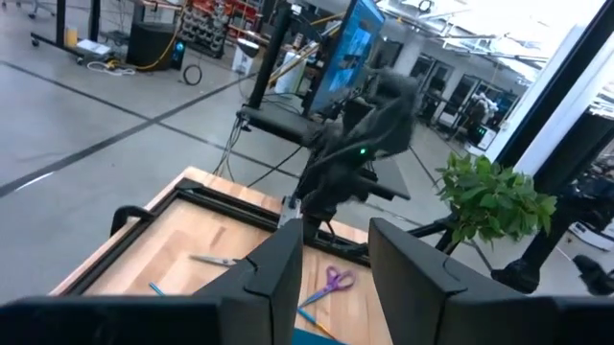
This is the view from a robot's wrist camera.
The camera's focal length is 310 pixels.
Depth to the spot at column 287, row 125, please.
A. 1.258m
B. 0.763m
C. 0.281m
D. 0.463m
A. 1.258m
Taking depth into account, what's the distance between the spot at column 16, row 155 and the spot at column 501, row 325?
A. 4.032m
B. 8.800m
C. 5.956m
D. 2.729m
D. 2.729m
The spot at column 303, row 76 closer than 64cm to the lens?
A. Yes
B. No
B. No
